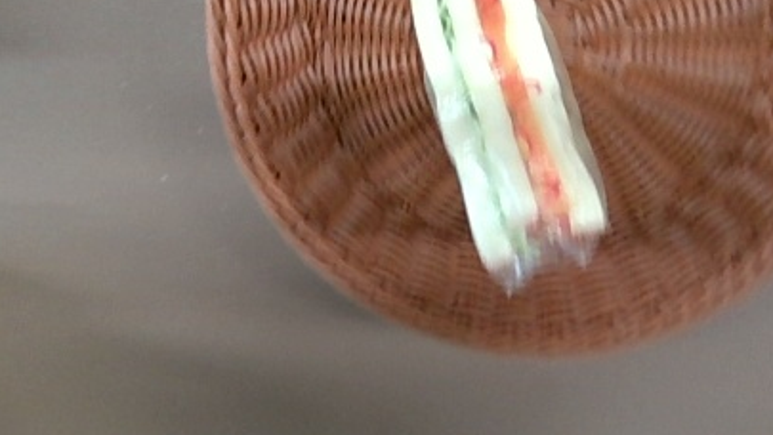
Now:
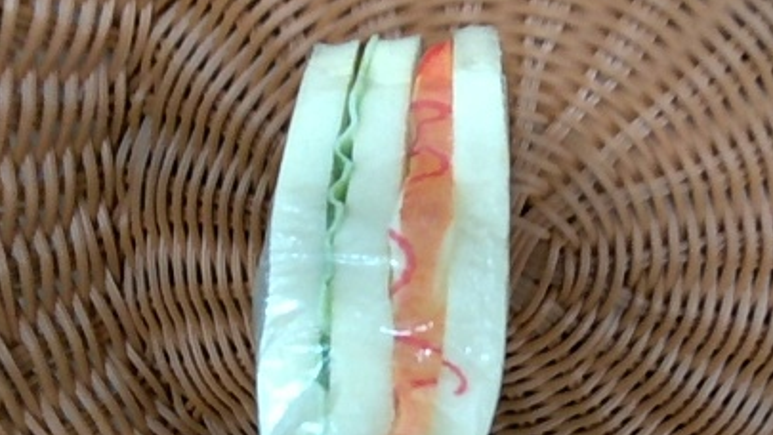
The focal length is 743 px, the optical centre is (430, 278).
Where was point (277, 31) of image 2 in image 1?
out of view
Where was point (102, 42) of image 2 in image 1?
[292, 8]
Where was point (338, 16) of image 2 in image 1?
out of view
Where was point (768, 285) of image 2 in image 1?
out of view
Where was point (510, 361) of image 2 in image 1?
[578, 99]
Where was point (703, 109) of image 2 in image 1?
out of view
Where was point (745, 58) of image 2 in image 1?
out of view
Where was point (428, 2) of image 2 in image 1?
out of view
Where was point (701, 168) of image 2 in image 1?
out of view
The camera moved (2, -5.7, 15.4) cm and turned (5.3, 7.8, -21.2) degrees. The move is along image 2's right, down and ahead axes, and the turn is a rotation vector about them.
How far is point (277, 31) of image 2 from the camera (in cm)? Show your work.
Same point in image 1: out of view, so can't triangulate
Depth by eye ≈ 20.1 cm
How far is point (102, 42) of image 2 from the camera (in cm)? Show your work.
Same point in image 1: (292, 8)
Lens distortion: small
With the camera's turn undone = (292, 8) rotated by (-5.3, -7.8, 21.2) degrees = (288, 27)
Parallax in x = 288 − 102 = 186 px
Pixels from centre = 288 − 430 = -142 px
Depth = (focal length × move right − pixels from centre × move ahead) / parallax = (743 × 2 − (-142) × 15.4) / 186 = (1486 − (-2186.8)) / 186 = 3672.8 / 186 = 19.7 cm
